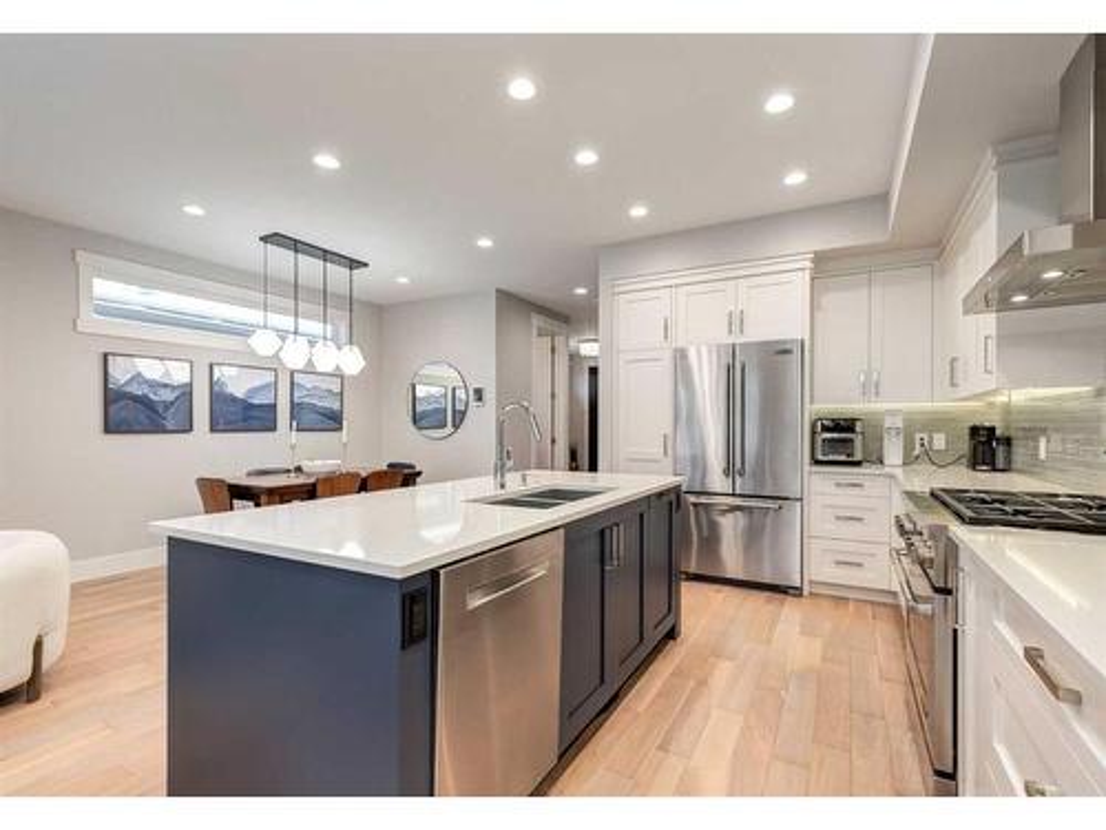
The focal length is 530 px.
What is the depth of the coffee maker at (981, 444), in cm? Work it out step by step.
Endpoints: (983, 423), (980, 471)
True span ≈ 28.5 cm
Span in the image = √((983 − 980)² + (471 − 423)²) = 48 px
Distance from the camera = focal length × true span ÷ span in the image = 530 × 28.5 ÷ 48 = 314.7 cm
